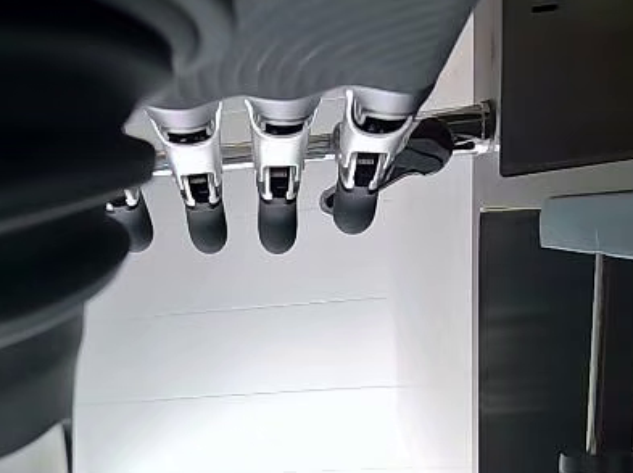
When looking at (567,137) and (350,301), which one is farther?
(350,301)

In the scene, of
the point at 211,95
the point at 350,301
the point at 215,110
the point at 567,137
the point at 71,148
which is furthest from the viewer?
the point at 350,301

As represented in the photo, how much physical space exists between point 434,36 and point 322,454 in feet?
5.32

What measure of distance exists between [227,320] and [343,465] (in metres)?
0.60

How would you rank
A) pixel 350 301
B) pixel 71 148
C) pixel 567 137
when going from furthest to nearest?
pixel 350 301 > pixel 567 137 > pixel 71 148

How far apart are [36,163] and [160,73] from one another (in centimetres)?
2.5

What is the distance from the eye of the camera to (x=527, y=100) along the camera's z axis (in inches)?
17.99

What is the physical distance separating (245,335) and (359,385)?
37.3cm

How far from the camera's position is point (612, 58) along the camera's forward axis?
442 mm

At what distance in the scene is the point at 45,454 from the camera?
0.06 m

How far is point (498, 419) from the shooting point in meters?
0.53

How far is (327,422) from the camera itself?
1.53 metres

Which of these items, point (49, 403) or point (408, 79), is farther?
point (408, 79)

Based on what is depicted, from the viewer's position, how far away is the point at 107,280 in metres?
0.07

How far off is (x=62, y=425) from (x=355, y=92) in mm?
100

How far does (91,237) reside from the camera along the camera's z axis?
0.204ft

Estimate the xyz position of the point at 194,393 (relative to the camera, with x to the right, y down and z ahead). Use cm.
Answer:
(-38.7, 49.6, 153.2)

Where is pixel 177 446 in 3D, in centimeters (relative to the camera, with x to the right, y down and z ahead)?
(-45.6, 69.3, 157.2)

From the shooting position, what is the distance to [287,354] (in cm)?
148.6

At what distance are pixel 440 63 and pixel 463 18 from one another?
0.45 inches

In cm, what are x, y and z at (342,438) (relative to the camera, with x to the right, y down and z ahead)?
(8.1, 62.9, 153.5)

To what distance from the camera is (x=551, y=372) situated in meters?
0.51

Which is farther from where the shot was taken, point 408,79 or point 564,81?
point 564,81
